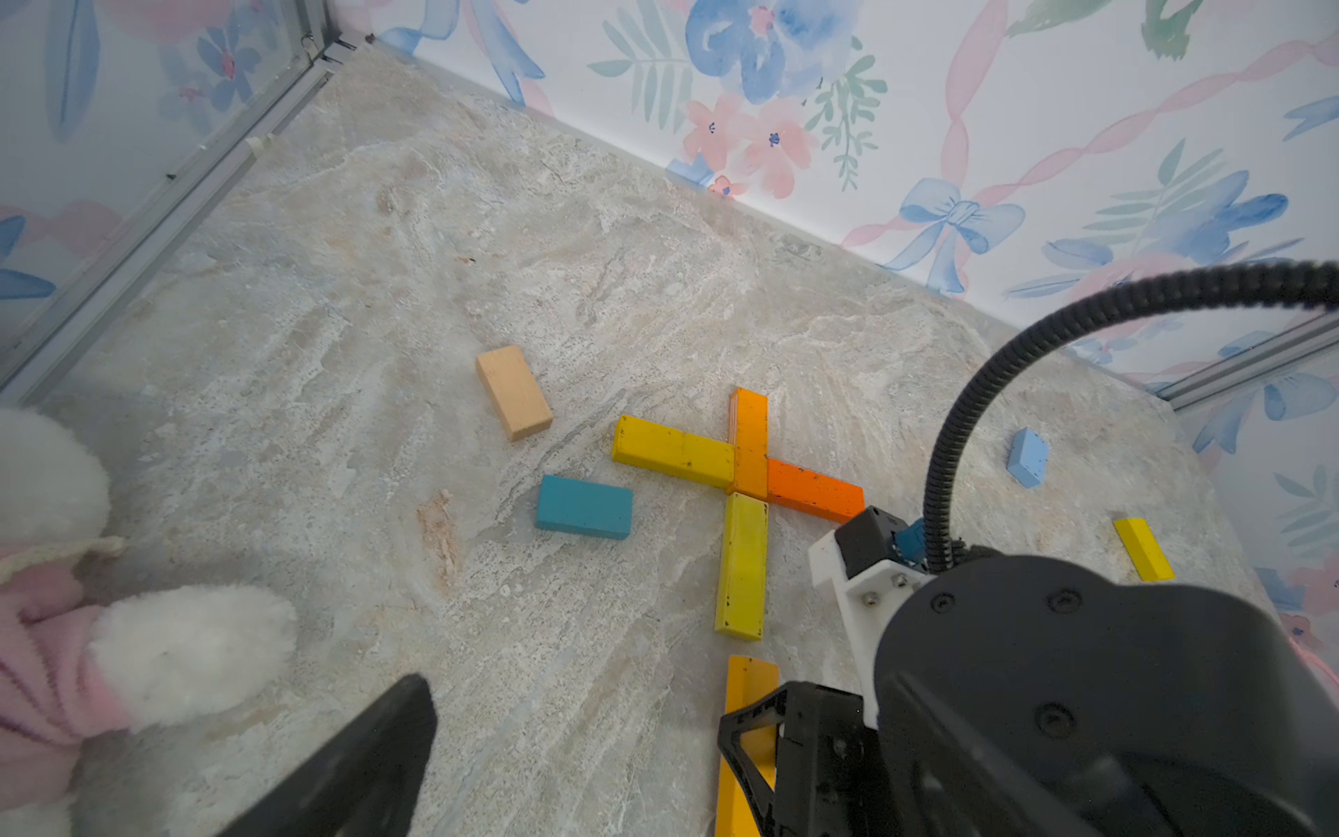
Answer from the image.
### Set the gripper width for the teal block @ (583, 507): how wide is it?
About 3.0 cm.

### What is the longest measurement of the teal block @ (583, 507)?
About 5.8 cm.

